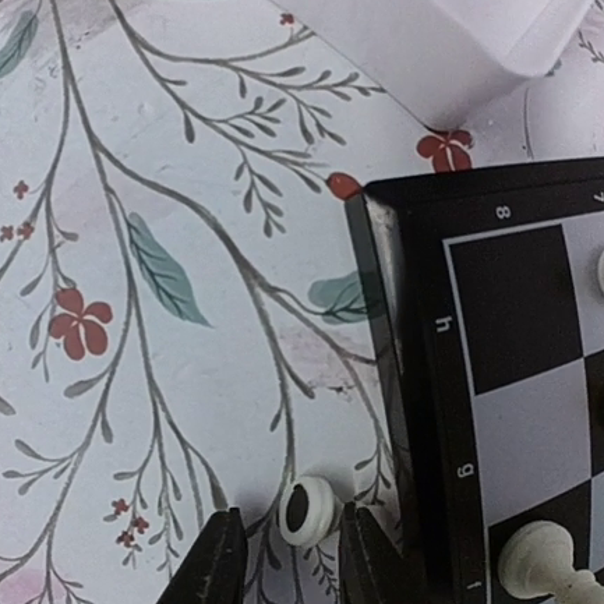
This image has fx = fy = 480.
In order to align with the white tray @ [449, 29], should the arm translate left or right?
right
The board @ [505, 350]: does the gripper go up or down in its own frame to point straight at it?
up
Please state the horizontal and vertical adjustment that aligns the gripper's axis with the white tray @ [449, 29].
2.9 cm to the right; 9.8 cm up
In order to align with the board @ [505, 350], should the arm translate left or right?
right
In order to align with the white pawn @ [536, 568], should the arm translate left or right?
right
